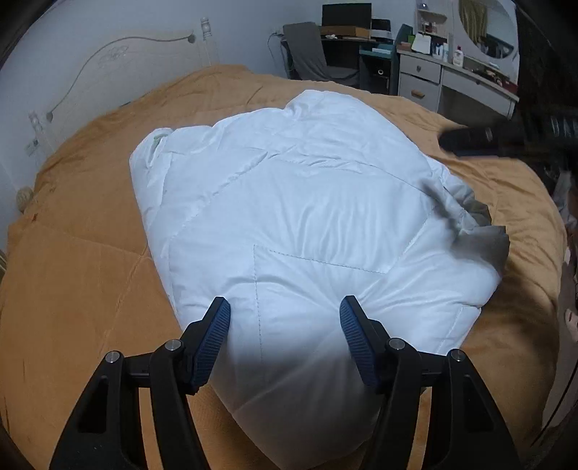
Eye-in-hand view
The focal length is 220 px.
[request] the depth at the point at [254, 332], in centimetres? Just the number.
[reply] 10.7
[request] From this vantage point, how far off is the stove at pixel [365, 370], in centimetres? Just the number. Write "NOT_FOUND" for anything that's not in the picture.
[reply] NOT_FOUND
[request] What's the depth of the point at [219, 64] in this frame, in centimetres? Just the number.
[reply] 115.5
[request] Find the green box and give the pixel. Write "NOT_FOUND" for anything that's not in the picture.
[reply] NOT_FOUND
